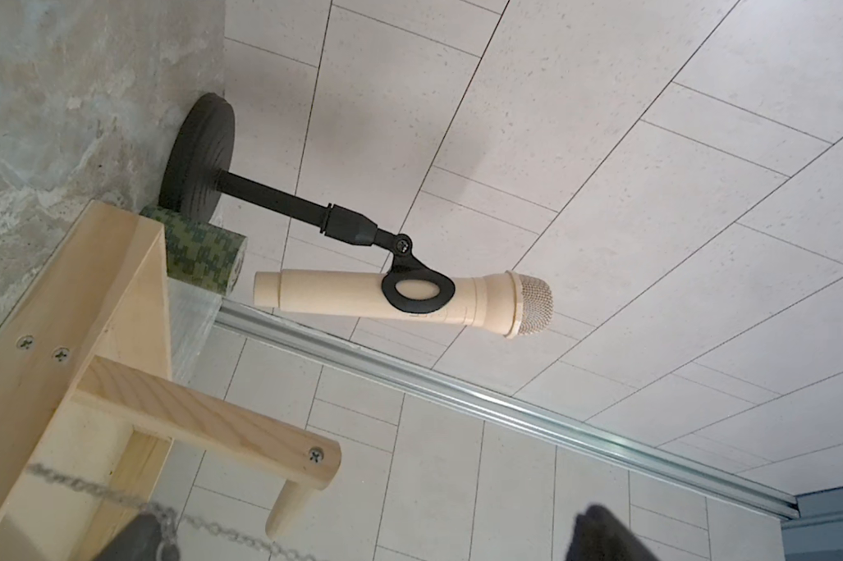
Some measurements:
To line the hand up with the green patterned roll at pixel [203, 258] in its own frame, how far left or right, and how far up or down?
10.3 centimetres to the left; 8.8 centimetres down

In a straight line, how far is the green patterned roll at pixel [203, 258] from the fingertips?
approx. 26.4 centimetres

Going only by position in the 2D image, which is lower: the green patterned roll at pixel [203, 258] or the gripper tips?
the gripper tips

